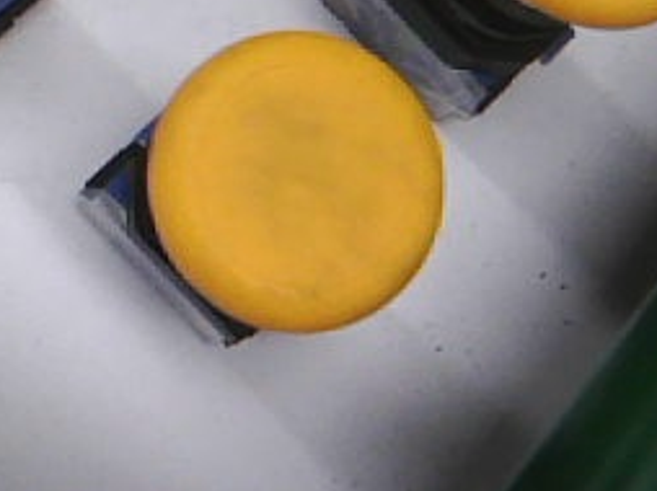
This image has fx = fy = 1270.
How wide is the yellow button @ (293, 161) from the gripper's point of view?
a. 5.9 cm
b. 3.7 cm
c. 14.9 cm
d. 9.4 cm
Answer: b
